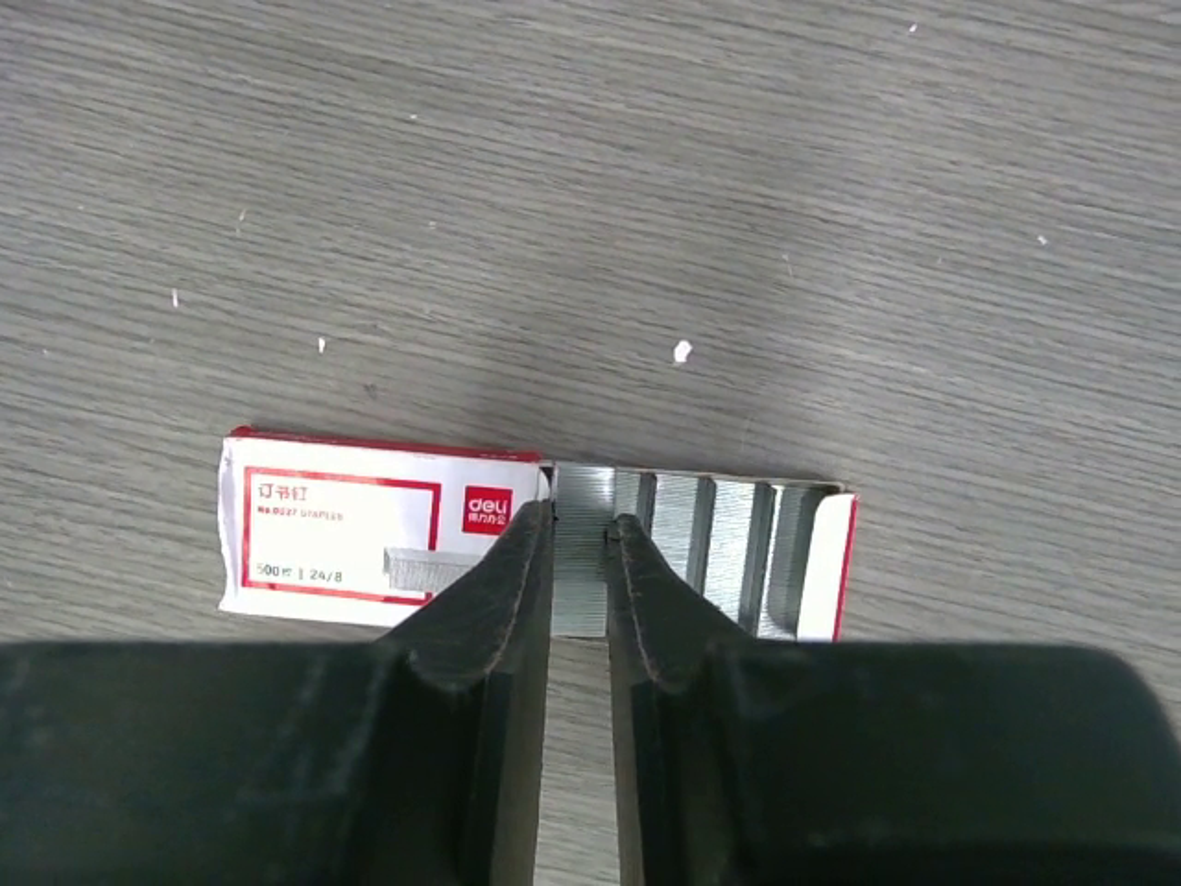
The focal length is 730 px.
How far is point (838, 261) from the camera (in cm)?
15.7
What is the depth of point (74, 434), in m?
0.17
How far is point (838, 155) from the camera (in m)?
0.15
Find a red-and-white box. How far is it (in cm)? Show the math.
Pixel: (342, 530)
Edge pixels: (372, 623), (387, 443)
Size in pixels = sqrt((387 - 372)**2 + (623 - 443)**2) = 181 px
Physical size ~ 3.9 cm
Distance = focal length * physical size / size in pixels = 730 * 3.9 / 181 = 15.7 cm
